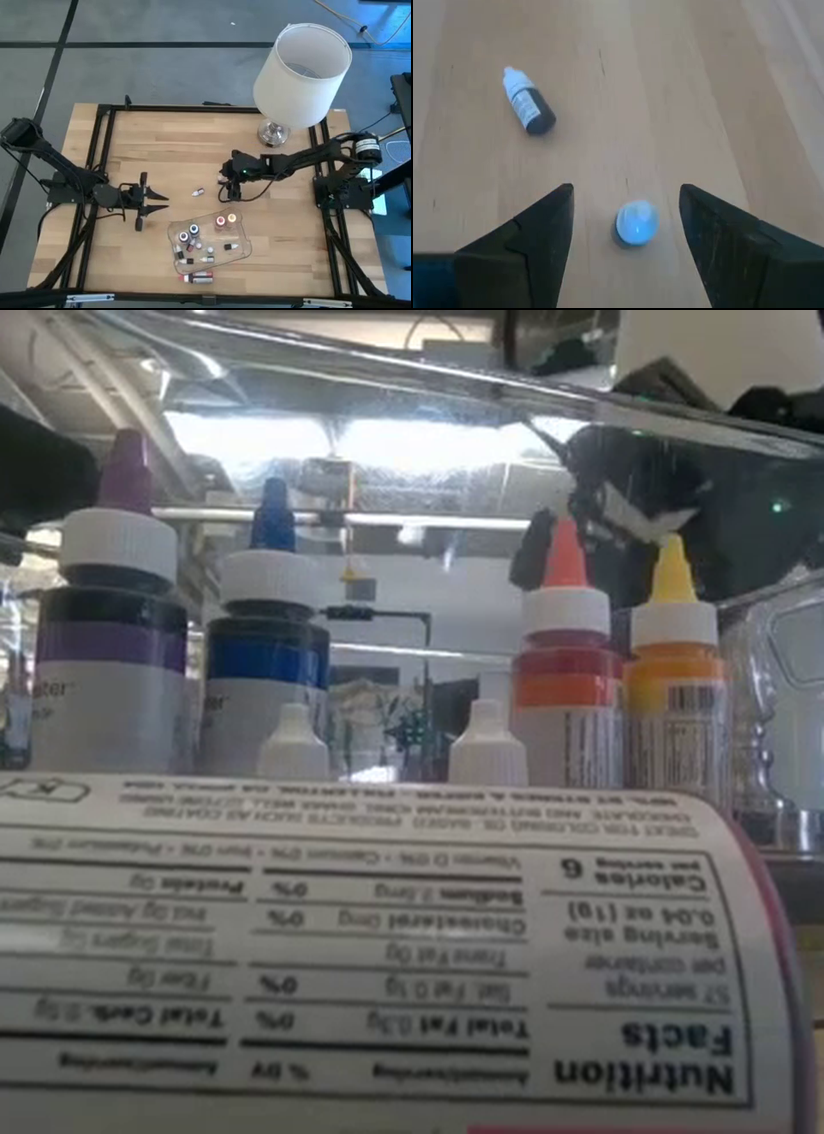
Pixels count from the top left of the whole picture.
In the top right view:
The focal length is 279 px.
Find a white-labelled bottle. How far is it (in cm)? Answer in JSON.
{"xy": [529, 103], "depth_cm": 15.8}
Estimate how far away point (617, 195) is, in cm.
15.5
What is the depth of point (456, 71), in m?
0.186
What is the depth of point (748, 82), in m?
0.194
